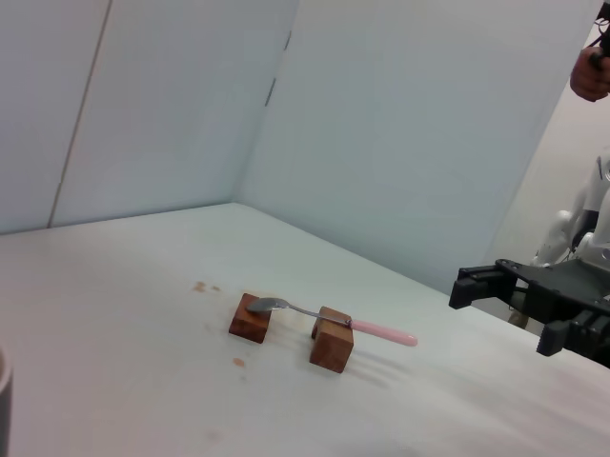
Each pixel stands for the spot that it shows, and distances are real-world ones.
The segment joining the spot at pixel x=439, y=412 and the spot at pixel x=191, y=260 has a length of 0.286m.
The real-world distance between the spot at pixel x=244, y=143 and the pink spoon seen at x=324, y=315 is approximately 0.420m.
From the lens, the pink spoon seen at x=324, y=315 is about 0.502m away.
The spot at pixel x=91, y=303 and the spot at pixel x=91, y=401 are 0.124m apart.
The distance from the spot at pixel x=100, y=313 to the spot at pixel x=273, y=407 is 0.148m.
From the viewpoint of this photo, the spot at pixel x=191, y=260 is 0.603m away.
For the spot at pixel x=91, y=401 versus the spot at pixel x=273, y=407, closer to the camera is the spot at pixel x=91, y=401.
Along the camera's viewing axis, the spot at pixel x=439, y=412 is 0.474m out.
